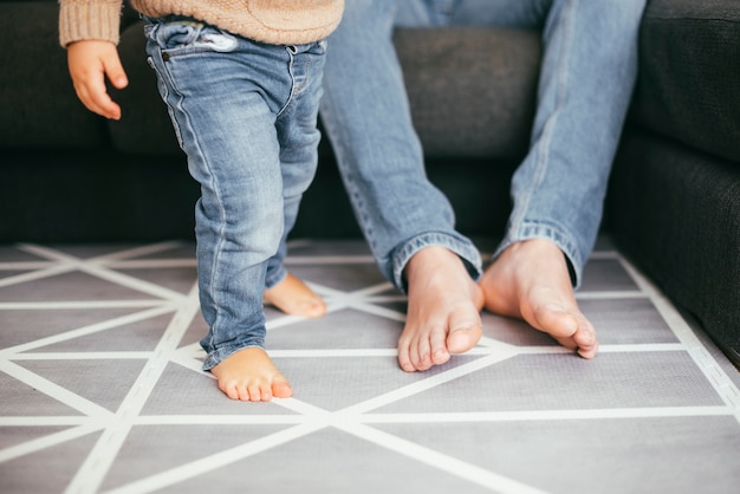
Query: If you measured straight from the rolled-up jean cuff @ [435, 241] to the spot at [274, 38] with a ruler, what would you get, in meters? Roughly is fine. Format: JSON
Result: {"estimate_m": 0.4}
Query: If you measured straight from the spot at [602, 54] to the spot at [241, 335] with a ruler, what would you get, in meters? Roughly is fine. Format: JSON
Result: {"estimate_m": 0.7}
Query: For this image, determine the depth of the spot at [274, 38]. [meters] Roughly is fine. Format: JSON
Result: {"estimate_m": 1.4}
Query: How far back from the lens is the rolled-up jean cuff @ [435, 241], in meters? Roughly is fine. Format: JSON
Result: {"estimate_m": 1.6}
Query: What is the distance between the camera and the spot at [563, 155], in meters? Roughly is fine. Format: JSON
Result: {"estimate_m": 1.7}
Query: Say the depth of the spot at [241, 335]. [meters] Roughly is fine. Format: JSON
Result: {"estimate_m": 1.5}
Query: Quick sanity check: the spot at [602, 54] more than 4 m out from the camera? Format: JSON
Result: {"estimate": false}
